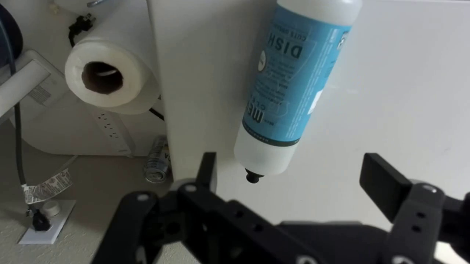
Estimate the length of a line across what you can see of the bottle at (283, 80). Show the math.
Actual size ≈ 5.8 cm
Opposite edges: (258, 69), (319, 97)
Size in pixels = √((319 − 258)² + (97 − 69)²) = 67 px
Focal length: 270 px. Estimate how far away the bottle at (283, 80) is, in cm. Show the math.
Depth = focal length × actual size / size in pixels = 270 × 5.8 / 67 = 23.4 cm
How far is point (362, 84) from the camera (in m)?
0.278
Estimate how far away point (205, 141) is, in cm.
33.0
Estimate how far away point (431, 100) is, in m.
0.287
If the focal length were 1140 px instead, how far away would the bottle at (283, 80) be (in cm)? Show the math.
Depth = focal length × actual size / size in pixels = 1140 × 5.8 / 67 = 98.7 cm
